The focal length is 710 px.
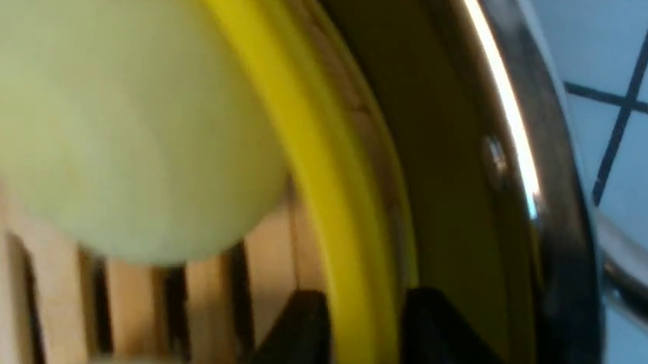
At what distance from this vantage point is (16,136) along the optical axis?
0.353 ft

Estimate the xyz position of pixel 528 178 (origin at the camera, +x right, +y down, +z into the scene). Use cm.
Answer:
(2.7, 0.0, 9.3)

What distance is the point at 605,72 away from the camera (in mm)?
152

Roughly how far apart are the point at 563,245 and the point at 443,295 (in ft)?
0.08

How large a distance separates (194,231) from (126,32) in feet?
0.10

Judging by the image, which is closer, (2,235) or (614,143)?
(2,235)

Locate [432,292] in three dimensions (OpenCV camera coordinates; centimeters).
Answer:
(1.7, 1.8, 11.2)

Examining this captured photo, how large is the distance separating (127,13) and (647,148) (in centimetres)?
11.4

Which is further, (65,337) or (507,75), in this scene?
(65,337)

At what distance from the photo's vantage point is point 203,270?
0.401 ft

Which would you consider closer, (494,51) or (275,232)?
(494,51)

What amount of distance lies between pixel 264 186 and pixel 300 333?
2.3 centimetres

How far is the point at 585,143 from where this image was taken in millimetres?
155

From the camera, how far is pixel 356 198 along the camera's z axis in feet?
0.31

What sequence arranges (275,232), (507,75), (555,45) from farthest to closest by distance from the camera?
(555,45)
(275,232)
(507,75)

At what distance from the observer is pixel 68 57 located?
0.10 meters

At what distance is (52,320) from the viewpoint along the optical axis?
5.11 inches

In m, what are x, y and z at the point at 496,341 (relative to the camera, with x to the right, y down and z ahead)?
(0.026, 0.024, 0.109)

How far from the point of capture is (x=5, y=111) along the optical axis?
107 millimetres

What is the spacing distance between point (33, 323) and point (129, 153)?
0.161 ft

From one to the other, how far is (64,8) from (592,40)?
0.352 feet

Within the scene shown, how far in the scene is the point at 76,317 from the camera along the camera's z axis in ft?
0.42

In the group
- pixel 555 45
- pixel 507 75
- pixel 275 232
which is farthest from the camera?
pixel 555 45
